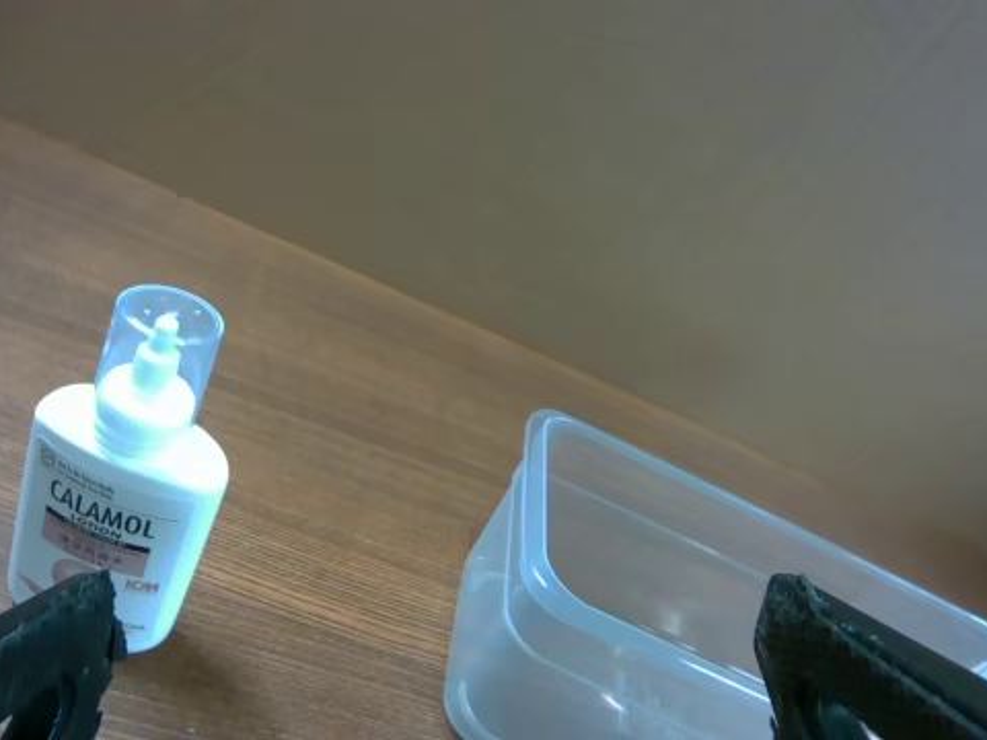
<question>How far must the end effector move forward until its tips are level with the small white Calamol bottle @ [126, 469] in m?</question>
<answer>Around 0.09 m.</answer>
<question>so is the container @ [626, 558] left of the tool tip or what</question>
<answer>No.</answer>
<question>How far should the hand move laterally to line up with the small white Calamol bottle @ [126, 469] in m?</question>
<answer>Left by 0.09 m.</answer>
<question>Still short of the container @ [626, 558] after the jaws advance 0.5 m straight ahead?</question>
<answer>No.</answer>
